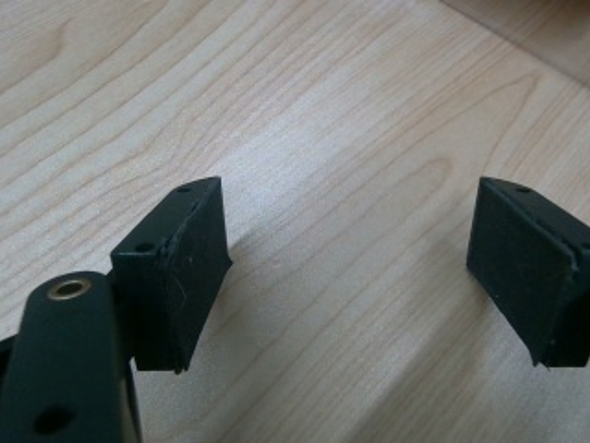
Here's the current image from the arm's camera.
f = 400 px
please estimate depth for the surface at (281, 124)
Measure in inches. The camera is 4.9 inches from the surface at (281, 124).
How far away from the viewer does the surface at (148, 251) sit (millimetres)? The surface at (148, 251) sits about 62 millimetres away.
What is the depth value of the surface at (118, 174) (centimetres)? That's 11.9 centimetres.
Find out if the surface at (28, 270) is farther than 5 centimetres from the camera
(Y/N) Y.
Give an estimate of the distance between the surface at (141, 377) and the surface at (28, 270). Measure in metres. Just about 0.043 metres.
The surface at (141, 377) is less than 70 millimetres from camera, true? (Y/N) N.
